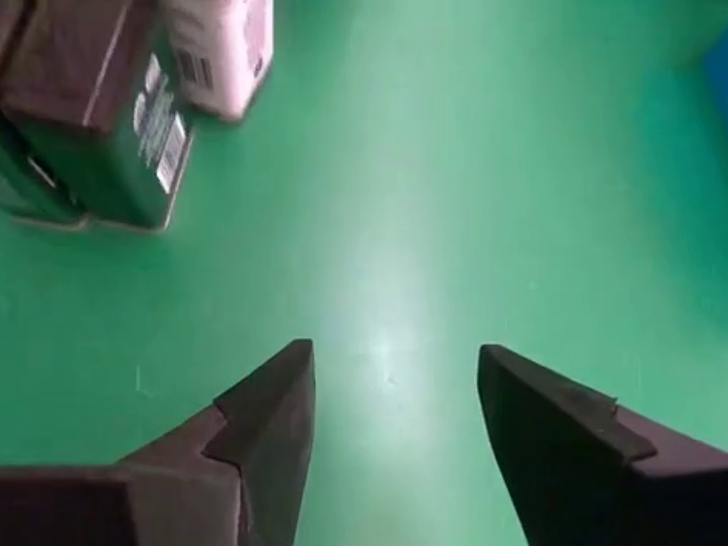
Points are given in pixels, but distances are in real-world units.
measured distance the spot at pixel (202, 428) to the spot at pixel (531, 136): 24.5 cm
the spot at pixel (276, 46) depth: 25.3 cm
depth at the spot at pixel (202, 428): 6.6 cm
closest between the spot at pixel (114, 42) and the spot at pixel (288, 37): the spot at pixel (114, 42)
the spot at pixel (531, 136) camera depth: 26.4 cm
nearer item, the spot at pixel (511, 479) vs the spot at pixel (217, 139): the spot at pixel (511, 479)
distance the spot at pixel (114, 42) to the spot at pixel (511, 479): 15.8 cm
